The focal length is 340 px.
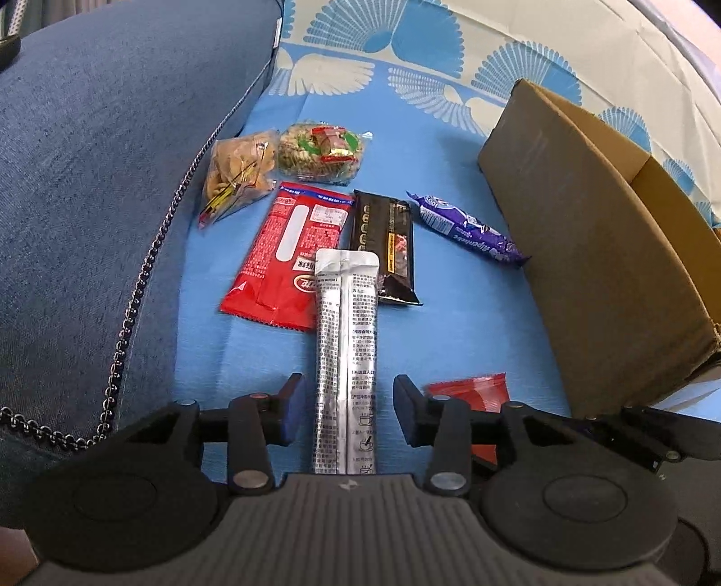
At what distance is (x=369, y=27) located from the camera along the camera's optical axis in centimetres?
41.5

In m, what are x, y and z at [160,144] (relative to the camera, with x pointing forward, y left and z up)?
(0.153, 0.109, 0.089)

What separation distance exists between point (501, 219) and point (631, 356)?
204 millimetres

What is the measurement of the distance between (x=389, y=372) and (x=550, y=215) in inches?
7.62

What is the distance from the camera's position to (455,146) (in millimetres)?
392

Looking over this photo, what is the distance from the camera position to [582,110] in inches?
11.43

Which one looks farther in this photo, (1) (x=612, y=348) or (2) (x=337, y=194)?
(2) (x=337, y=194)

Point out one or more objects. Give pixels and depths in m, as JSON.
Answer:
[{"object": "black bar", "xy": [385, 243], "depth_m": 0.232}, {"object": "red wrapper", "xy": [288, 253], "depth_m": 0.217}, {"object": "silver sachet", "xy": [346, 342], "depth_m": 0.162}]

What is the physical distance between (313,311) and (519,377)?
150 millimetres

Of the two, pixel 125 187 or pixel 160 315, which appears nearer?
pixel 125 187

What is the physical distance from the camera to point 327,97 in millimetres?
405

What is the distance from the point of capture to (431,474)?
6.1 cm

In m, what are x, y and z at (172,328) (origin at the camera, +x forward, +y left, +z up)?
(0.173, 0.104, -0.016)

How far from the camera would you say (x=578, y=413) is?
193 millimetres

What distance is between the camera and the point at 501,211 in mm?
327

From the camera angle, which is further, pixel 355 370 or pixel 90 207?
pixel 355 370

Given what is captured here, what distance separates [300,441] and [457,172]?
1.069 feet

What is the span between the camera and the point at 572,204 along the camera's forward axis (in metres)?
0.215
